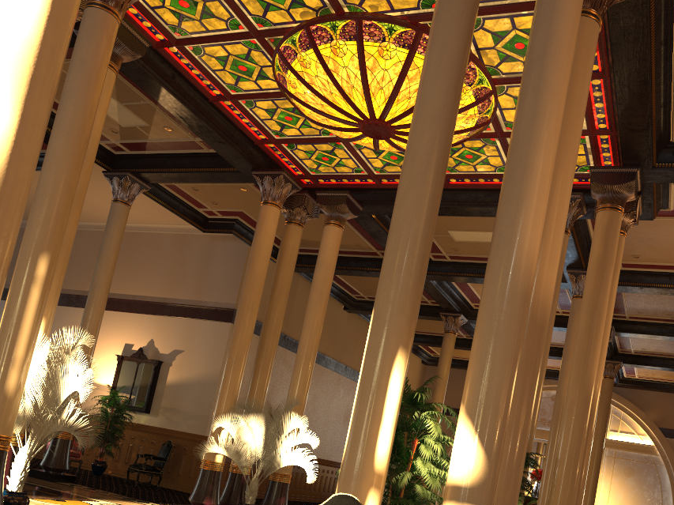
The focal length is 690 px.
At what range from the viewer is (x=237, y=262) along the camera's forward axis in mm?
16677

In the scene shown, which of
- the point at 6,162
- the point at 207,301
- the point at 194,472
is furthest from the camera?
the point at 207,301

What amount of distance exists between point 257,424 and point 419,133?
702 centimetres

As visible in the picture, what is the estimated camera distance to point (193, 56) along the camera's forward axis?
393 inches

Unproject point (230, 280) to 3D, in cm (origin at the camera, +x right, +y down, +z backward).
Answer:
(-251, 69, -1659)

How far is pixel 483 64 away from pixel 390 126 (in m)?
1.36

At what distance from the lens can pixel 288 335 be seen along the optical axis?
1835cm

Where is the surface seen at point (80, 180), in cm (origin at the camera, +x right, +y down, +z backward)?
(-299, -79, -853)

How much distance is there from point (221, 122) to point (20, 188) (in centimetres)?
938

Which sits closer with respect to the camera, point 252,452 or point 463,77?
point 463,77

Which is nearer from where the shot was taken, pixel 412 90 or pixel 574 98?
pixel 574 98

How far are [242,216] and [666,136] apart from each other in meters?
9.24

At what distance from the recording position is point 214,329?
16.3 m

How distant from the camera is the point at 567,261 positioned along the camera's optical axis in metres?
13.4

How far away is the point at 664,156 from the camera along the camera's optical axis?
30.9 feet

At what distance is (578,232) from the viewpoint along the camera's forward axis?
12389 mm

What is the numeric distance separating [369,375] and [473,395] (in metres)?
0.81

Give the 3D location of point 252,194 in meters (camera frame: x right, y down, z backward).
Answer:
(-1.70, -1.12, -14.38)

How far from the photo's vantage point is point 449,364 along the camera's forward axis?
1848cm

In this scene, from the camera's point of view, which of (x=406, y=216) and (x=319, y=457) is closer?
(x=406, y=216)

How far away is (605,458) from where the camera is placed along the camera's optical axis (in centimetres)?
2356

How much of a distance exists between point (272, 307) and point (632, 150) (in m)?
6.37

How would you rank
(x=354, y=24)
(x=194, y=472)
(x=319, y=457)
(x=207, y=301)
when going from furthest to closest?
(x=319, y=457), (x=207, y=301), (x=194, y=472), (x=354, y=24)
